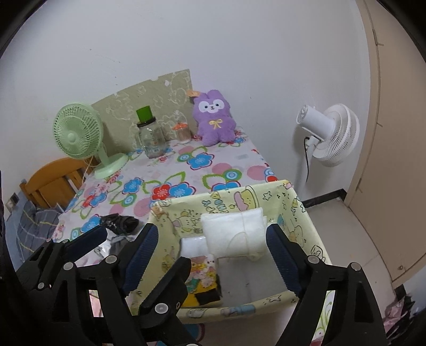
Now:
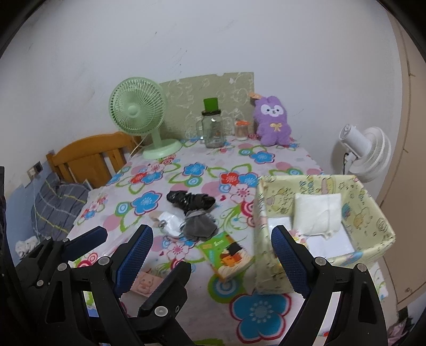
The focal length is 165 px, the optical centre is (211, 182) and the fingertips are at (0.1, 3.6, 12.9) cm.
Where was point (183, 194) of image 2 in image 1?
[111, 219]
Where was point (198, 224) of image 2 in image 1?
[118, 250]
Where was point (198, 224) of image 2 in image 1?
[119, 250]
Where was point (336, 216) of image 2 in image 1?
[258, 237]
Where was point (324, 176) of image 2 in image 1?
[238, 189]
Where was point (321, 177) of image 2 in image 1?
[232, 190]
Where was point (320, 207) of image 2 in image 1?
[231, 230]
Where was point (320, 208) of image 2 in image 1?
[231, 230]
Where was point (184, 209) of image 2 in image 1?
[115, 232]
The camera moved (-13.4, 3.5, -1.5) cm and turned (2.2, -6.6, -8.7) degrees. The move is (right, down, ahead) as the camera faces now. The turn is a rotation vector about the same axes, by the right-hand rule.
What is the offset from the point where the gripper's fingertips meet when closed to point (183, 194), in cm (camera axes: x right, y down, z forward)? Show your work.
Same point in image 1: (111, 219)
Lens distortion: too large to triangulate
Depth by eye ≈ 33.9 cm
Right of the camera = (x - centre x) * depth / focal length = (183 - 211) * 33.9 / 165 = -5.8 cm
Down from the camera = (y - centre y) * depth / focal length = (194 - 182) * 33.9 / 165 = 2.5 cm
From the fingertips = (right, down, depth) - fingertips = (-5.8, 2.5, 33.9) - (0.1, 3.6, 12.9) = (-5.9, -1.1, 21.0) cm
Between the fingers? no
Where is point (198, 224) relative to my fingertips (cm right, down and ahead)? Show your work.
Same point in image 1: (118, 250)
Lens distortion: too large to triangulate
Depth by eye ≈ 27.1 cm
Right of the camera ≈ -2.3 cm
Down from the camera ≈ 7.1 cm
From the fingertips = (right, down, depth) - fingertips = (-2.3, 7.1, 27.1) - (0.1, 3.6, 12.9) = (-2.4, 3.5, 14.2) cm
Between the fingers? no
